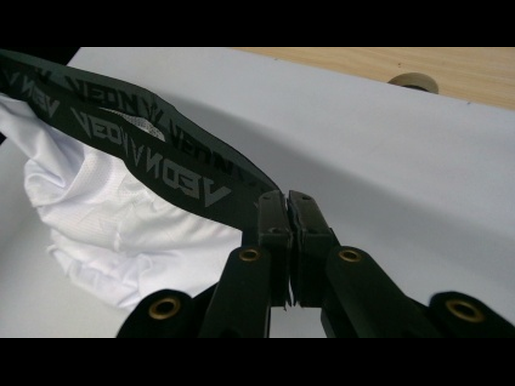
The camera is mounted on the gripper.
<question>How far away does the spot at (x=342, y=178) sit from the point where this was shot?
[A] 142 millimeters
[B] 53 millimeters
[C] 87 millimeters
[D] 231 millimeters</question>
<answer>D</answer>
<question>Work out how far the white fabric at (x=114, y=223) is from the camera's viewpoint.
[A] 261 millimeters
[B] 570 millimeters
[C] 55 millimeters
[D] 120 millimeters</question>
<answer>A</answer>
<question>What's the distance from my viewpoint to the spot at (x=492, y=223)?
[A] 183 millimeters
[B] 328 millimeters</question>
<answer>A</answer>
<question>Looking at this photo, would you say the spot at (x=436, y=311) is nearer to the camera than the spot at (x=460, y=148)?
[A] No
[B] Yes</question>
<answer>B</answer>
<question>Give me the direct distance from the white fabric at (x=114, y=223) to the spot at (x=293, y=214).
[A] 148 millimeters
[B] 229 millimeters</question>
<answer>B</answer>
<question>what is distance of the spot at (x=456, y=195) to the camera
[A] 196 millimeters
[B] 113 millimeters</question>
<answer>A</answer>
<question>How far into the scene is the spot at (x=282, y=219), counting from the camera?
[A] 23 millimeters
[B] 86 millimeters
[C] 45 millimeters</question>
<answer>B</answer>
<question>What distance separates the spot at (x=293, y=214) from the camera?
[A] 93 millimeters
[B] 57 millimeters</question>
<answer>A</answer>
